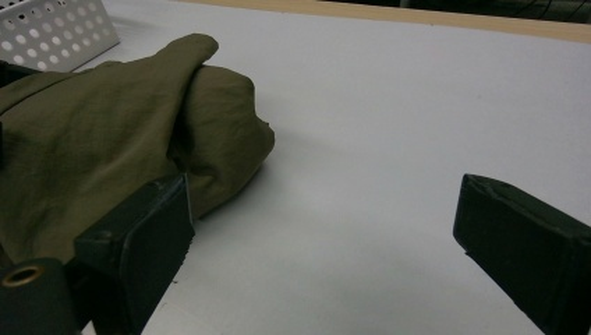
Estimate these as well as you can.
[request] Could you estimate how far the spot at pixel (259, 57) is from the camera (millimetres)? Digits only.
[reply] 346
[request] I want the depth gap: how far behind the spot at pixel (103, 152) is the spot at pixel (135, 28) (millimetres)? Digits only.
[reply] 275
[request] From where this photo was taken, how far away is the spot at pixel (449, 170) (millimetres)? Digits only.
[reply] 214
[request] What's the depth of the spot at pixel (113, 95) in this frame (millimetres)? Digits only.
[reply] 170
